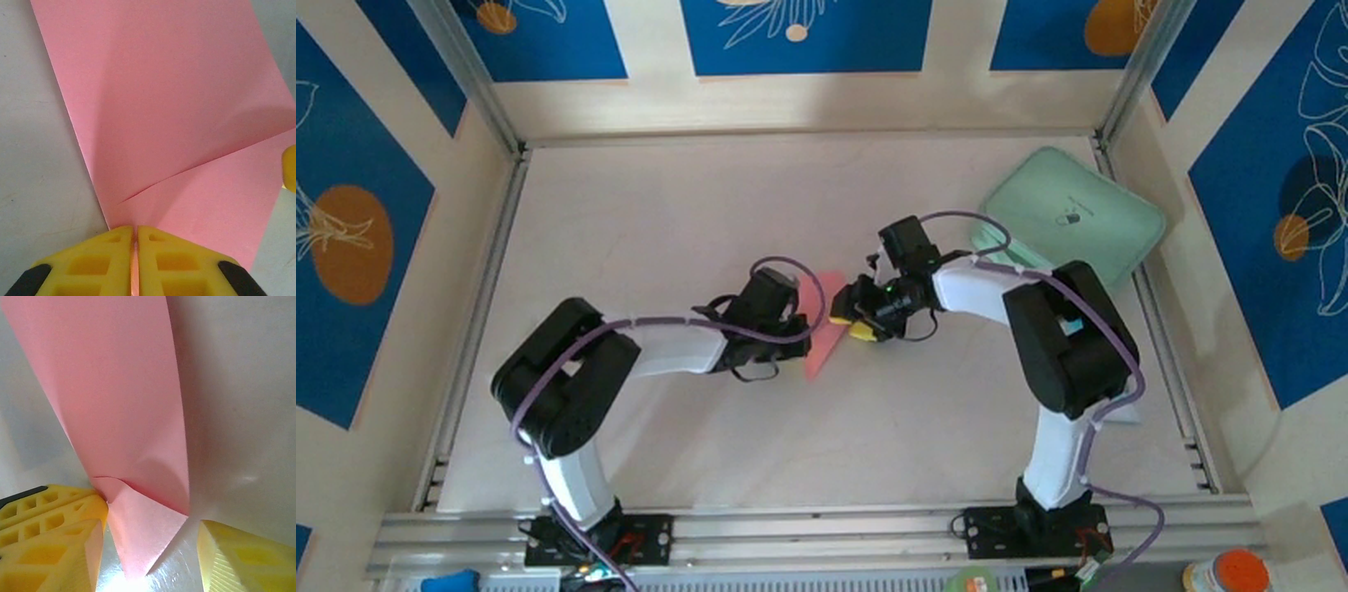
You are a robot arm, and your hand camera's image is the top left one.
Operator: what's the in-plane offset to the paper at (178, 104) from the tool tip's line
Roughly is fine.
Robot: right: 2 cm, up: 4 cm
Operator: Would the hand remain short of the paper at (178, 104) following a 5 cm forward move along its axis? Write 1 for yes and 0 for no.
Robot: 0
